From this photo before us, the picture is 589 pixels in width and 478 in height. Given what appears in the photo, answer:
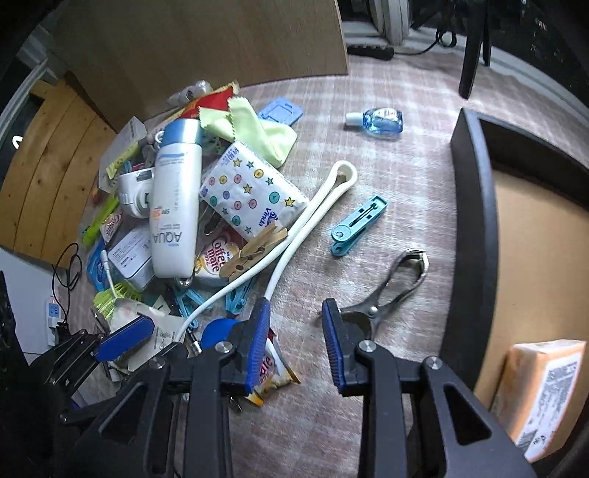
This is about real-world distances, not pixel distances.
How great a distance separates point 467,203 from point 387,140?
9.4cm

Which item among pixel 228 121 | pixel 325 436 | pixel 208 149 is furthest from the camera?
pixel 208 149

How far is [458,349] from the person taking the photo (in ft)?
0.334

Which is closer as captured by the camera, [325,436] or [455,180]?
[325,436]

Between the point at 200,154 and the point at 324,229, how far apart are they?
12.9 cm

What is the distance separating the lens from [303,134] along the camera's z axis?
0.212 metres

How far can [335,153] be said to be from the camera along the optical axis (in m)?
0.194

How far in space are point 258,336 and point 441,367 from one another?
7.6cm

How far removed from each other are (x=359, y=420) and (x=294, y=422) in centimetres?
5.1

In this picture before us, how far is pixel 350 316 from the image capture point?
14.6cm

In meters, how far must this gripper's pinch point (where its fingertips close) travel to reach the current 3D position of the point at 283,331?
0.048

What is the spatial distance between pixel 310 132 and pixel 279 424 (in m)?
0.270

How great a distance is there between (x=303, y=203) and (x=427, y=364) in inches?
5.17

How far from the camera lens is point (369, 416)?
1.92 inches

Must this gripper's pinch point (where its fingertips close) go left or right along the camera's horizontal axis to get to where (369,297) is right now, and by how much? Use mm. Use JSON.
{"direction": "right", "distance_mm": 50}

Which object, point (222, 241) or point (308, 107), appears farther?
point (308, 107)

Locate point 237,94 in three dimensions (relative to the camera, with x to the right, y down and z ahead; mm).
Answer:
(-81, -216, 267)

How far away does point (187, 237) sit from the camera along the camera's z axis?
17.2 centimetres

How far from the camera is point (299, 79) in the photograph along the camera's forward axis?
0.790 ft

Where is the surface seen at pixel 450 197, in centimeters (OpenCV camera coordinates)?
(12.9, -4.0, 15.2)

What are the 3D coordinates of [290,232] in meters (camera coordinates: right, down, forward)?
(-0.003, -0.009, 0.167)

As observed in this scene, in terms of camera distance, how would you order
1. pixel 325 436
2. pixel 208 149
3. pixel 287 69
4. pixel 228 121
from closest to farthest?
1. pixel 325 436
2. pixel 228 121
3. pixel 208 149
4. pixel 287 69

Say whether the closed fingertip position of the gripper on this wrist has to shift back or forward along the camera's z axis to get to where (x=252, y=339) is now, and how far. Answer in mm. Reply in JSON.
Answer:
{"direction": "back", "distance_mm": 41}

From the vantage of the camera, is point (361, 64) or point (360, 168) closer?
point (360, 168)

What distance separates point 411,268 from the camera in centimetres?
15.0

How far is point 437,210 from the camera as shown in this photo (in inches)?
6.05

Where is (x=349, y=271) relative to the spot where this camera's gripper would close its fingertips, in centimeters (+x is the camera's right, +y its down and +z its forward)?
(3.9, -1.7, 3.4)
